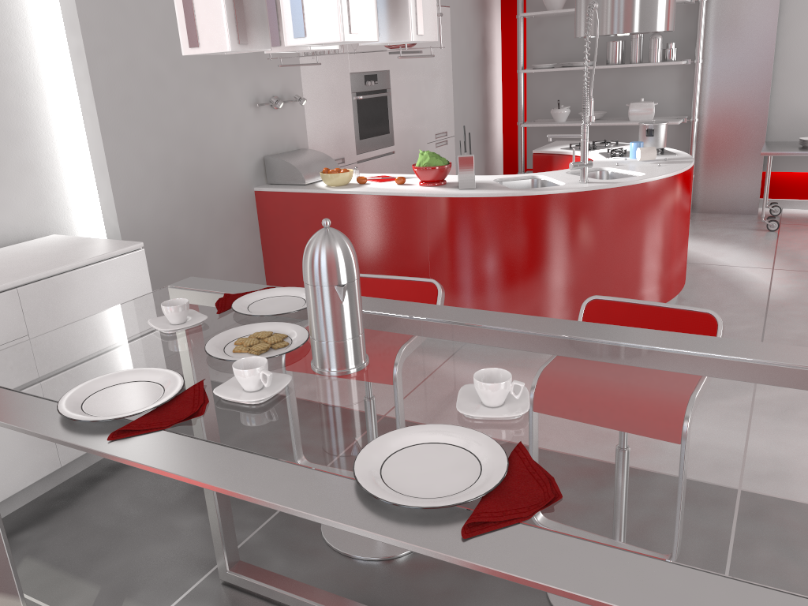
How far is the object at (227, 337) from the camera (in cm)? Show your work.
Edge pixels: (206, 343), (308, 335)
True size ≈ 21.5 cm
Apparent size = √((308 − 206)² + (343 − 335)²) = 102 px
Focal length ≈ 700 px
Depth = focal length × true size ÷ apparent size = 700 × 21.5 ÷ 102 = 147.5 cm
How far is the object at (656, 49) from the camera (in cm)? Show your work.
Edge pixels: (656, 33), (655, 62)
True size ≈ 26.3 cm
Apparent size = √((656 − 655)² + (62 − 33)²) = 29 px
Depth = focal length × true size ÷ apparent size = 700 × 26.3 ÷ 29 = 634.8 cm
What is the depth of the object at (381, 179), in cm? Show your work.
Edge pixels: (366, 178), (396, 178)
True size ≈ 18.5 cm
Apparent size = 396 − 366 = 30 px
Depth = focal length × true size ÷ apparent size = 700 × 18.5 ÷ 30 = 431.7 cm
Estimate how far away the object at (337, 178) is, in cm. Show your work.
Edge pixels: (321, 179), (353, 173)
True size ≈ 19.5 cm
Apparent size = √((353 − 321)² + (179 − 173)²) = 33 px
Depth = focal length × true size ÷ apparent size = 700 × 19.5 ÷ 33 = 413.6 cm
